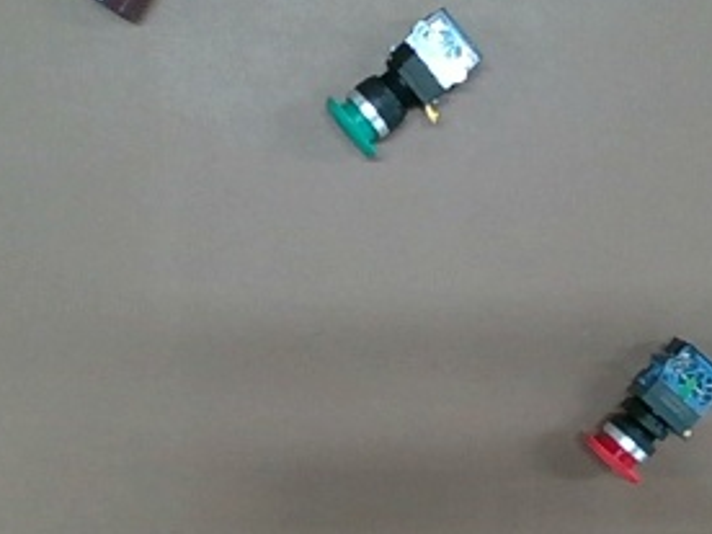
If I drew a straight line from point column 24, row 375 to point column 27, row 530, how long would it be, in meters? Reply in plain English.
Taking depth into account, point column 24, row 375 and point column 27, row 530 are 0.092 m apart.
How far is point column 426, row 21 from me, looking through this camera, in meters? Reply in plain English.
The distance from the camera to point column 426, row 21 is 0.509 m.
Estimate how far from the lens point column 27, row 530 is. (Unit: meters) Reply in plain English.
The distance from the camera to point column 27, row 530 comes out to 0.574 m.
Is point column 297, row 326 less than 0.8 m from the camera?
yes
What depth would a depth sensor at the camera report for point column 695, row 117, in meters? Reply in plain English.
The image puts point column 695, row 117 at a depth of 0.534 m.
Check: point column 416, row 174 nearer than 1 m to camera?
yes
